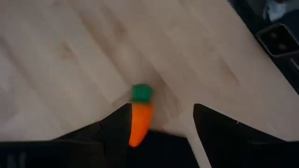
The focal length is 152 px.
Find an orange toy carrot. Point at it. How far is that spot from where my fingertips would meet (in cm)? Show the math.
Where the fingertips would meet: at (165, 111), depth ≈ 11.0 cm
Orange toy carrot: at (139, 116), depth ≈ 20.7 cm
Forward = object depth - fingertip depth = 20.7 - 11.0 = 9.7 cm
Right of the fingertips ≈ -2.6 cm
Down from the fingertips ≈ 2.4 cm
Total distance = √(forward² + right² + down²) = √(9.7² + (-2.6)² + 2.4²) = 10.3 cm
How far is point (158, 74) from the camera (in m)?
0.24
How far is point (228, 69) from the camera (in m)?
0.23
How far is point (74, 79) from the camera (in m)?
0.25
